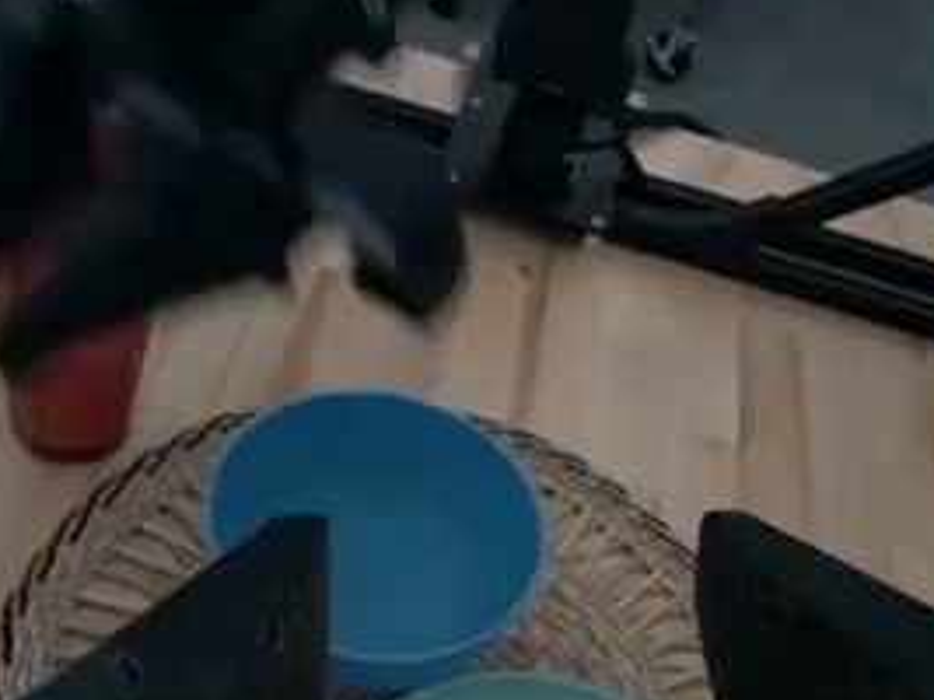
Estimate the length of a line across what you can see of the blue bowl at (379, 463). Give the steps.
Physical size: about 14.6 cm
Edge pixels: (282, 408), (489, 645)
Size in pixels = sqrt((489 - 282)^2 + (645 - 408)^2) = 315 px
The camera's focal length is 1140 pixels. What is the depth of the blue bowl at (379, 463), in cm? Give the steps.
Depth = focal length * physical size / size in pixels = 1140 * 14.6 / 315 = 52.8 cm
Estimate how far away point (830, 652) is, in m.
0.079
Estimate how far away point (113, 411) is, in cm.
56.4
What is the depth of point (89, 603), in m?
0.522
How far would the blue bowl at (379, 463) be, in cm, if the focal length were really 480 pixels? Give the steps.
Depth = focal length * physical size / size in pixels = 480 * 14.6 / 315 = 22.2 cm
